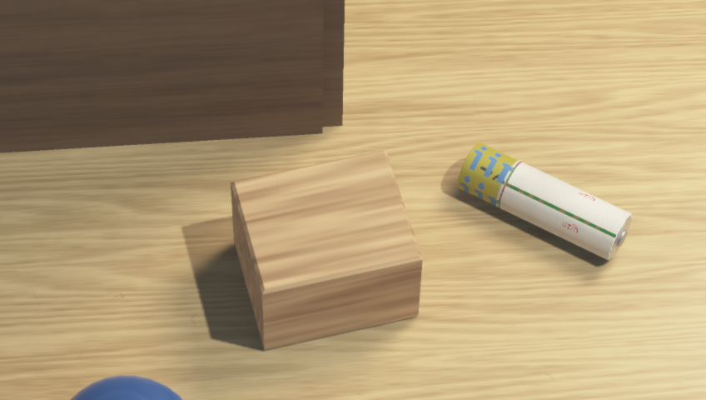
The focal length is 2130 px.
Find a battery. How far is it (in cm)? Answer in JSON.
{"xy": [544, 201], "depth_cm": 85.9}
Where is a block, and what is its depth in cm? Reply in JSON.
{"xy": [325, 249], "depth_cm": 81.4}
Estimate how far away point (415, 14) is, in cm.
93.7
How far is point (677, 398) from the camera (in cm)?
83.0
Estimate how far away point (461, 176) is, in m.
0.870
